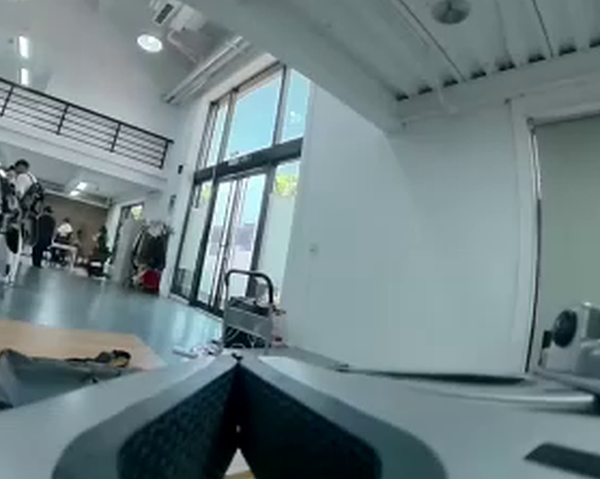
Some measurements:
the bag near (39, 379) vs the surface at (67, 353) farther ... surface at (67, 353)
